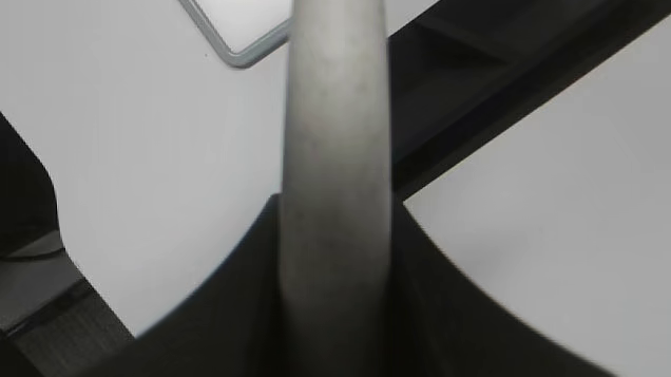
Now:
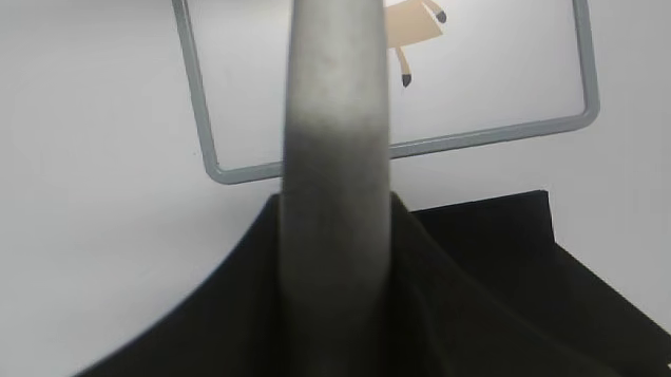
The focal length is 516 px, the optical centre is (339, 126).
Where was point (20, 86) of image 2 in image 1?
[21, 58]
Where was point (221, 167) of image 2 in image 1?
[232, 50]
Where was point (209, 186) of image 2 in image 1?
[230, 74]
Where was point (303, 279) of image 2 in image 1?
on the gripper
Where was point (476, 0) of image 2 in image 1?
out of view
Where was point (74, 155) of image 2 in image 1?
[99, 100]
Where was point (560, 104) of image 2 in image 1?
out of view
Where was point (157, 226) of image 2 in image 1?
[201, 130]
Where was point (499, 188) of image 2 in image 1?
out of view
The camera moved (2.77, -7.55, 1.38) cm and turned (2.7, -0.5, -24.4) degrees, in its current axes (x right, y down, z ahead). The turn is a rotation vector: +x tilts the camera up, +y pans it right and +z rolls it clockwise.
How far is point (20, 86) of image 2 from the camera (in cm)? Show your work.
In image 1: (21, 58)
Lens distortion: small
Corrected for the turn = (21, 58) rotated by (-2.7, 0.5, 24.4) degrees = (81, -40)
Disparity in y = -40 − 86 = -126 px
Pixels from centre = -40 − 126 = -166 px
Depth = (focal length × move down − pixels from centre × move ahead) ÷ disparity = (516 × (-7.55) − (-166) × 1.38) ÷ (-126) = (-3895.8 − (-229.08)) ÷ (-126) = -3666.72 ÷ (-126) = 29.1 cm
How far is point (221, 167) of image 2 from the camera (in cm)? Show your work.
In image 1: (232, 50)
Lens distortion: small
Corrected for the turn = (232, 50) rotated by (-2.7, 0.5, 24.4) degrees = (273, 38)
Disparity in y = 38 − 167 = -129 px
Pixels from centre = 38 − 126 = -88 px
Depth = (focal length × move down − pixels from centre × move ahead) ÷ disparity = (516 × (-7.55) − (-88) × 1.38) ÷ (-129) = (-3895.8 − (-121.44)) ÷ (-129) = -3774.36 ÷ (-129) = 29.3 cm
